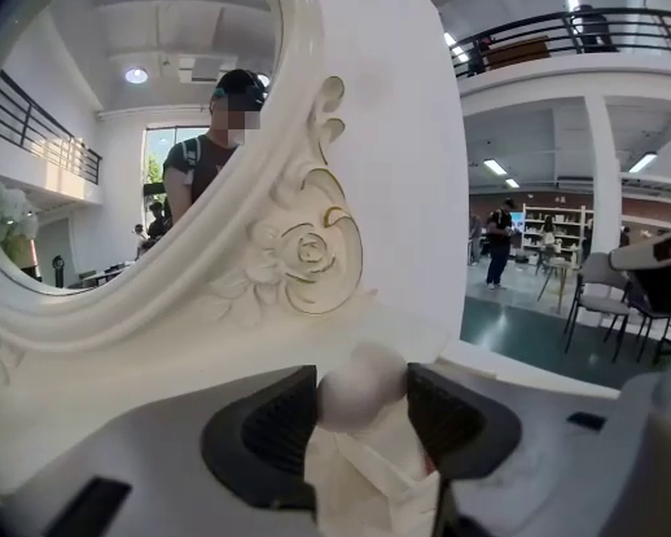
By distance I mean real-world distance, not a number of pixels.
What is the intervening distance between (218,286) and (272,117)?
17.9 cm

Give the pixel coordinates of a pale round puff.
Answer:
[360,387]

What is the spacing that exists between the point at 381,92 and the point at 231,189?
35.6cm

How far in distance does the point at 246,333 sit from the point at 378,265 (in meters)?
0.248

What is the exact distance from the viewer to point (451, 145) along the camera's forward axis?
47.6 cm

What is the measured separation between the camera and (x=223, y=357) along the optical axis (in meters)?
0.189

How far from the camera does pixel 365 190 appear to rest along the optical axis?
1.039 feet

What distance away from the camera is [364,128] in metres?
0.294

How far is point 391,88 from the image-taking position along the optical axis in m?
0.308

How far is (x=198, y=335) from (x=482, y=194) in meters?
5.204

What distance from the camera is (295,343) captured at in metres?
0.227

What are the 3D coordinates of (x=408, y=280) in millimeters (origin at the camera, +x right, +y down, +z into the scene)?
(163, 27, 413)

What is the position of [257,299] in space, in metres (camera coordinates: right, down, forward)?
(-0.085, 0.033, 0.205)

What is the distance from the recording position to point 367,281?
344 mm

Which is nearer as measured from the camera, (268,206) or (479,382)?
(479,382)

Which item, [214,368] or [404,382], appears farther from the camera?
[214,368]

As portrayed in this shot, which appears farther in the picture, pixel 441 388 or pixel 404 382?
pixel 404 382

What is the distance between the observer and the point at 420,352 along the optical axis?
0.565ft
